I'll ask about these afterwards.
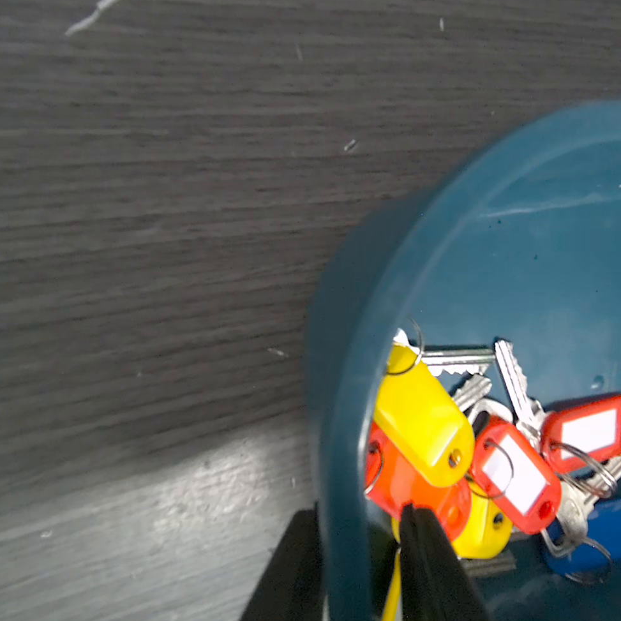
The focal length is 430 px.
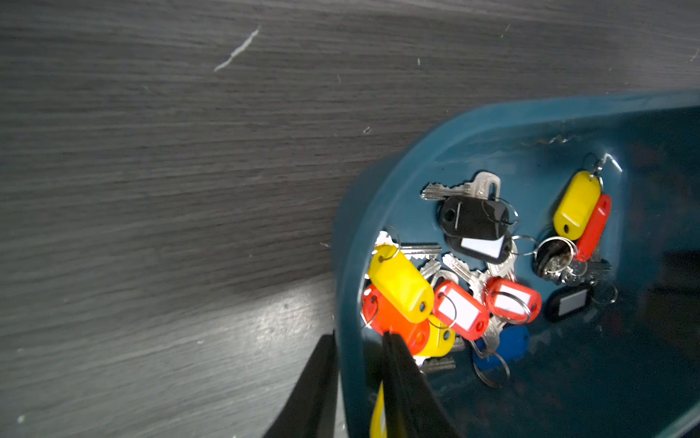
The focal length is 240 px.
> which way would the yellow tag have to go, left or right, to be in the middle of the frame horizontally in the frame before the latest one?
left
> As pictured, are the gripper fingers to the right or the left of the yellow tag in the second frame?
left
